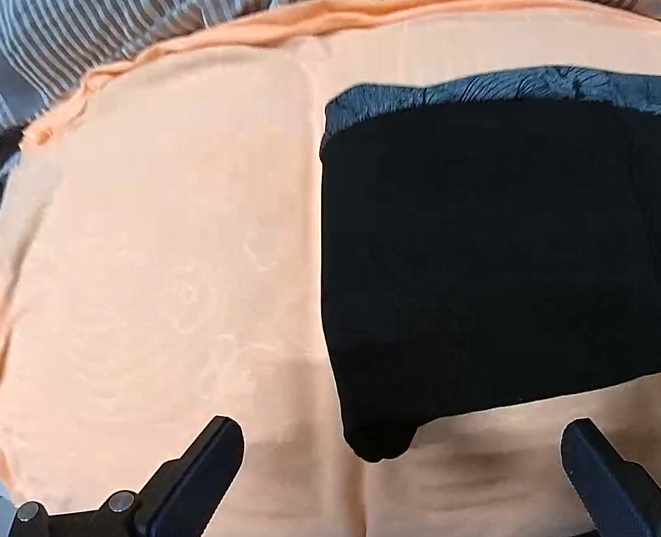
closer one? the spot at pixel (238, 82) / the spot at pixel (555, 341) Going with the spot at pixel (555, 341).
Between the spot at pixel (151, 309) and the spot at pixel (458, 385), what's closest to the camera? The spot at pixel (458, 385), by the look of it.
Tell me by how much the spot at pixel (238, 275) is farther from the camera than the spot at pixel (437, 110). Around 6.4 cm deeper.
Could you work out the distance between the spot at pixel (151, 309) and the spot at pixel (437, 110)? Approximately 23.5 cm.
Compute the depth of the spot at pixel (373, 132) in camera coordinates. It's about 20.9 cm away.
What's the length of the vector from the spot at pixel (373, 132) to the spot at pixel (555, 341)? roughly 14.9 cm
